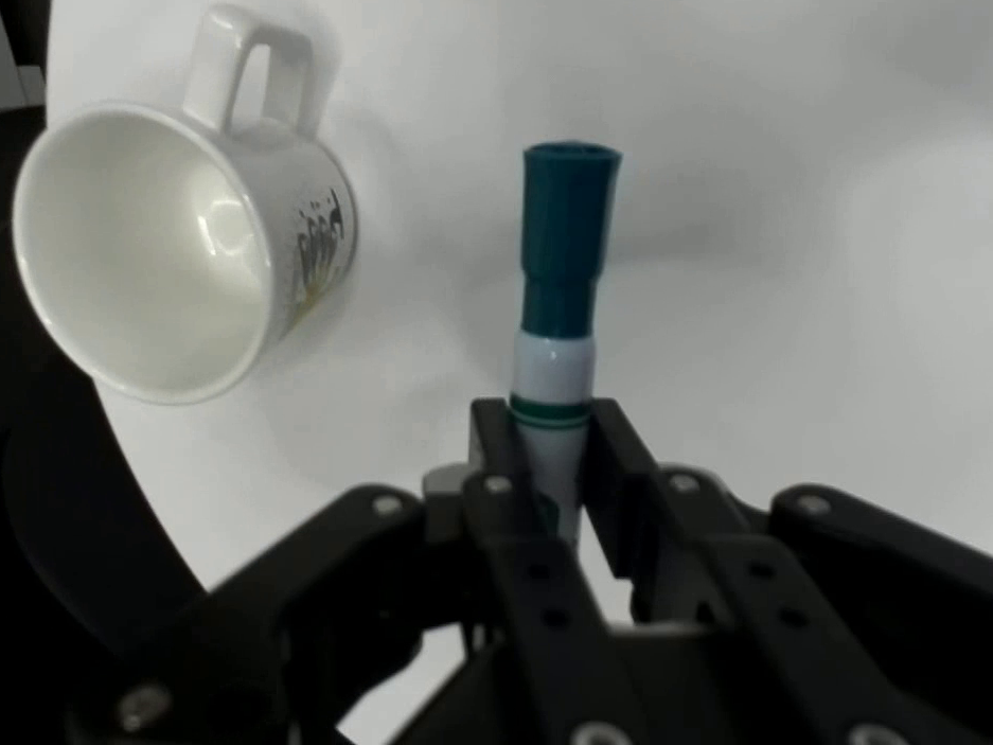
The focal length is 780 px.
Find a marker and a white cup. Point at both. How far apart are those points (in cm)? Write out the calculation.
Marker: at (569, 231), depth ≈ 14.1 cm
White cup: at (173, 251), depth ≈ 30.0 cm
Offset in the image plane ≈ 12.0 cm
Depth offset = 30.0 − 14.1 = 15.9 cm
Distance = √(offset in the image plane² + depth offset²) = √(12.0² + 15.9²) = 19.9 cm
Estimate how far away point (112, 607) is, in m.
0.82
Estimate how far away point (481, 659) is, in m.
0.09
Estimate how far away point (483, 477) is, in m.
0.13
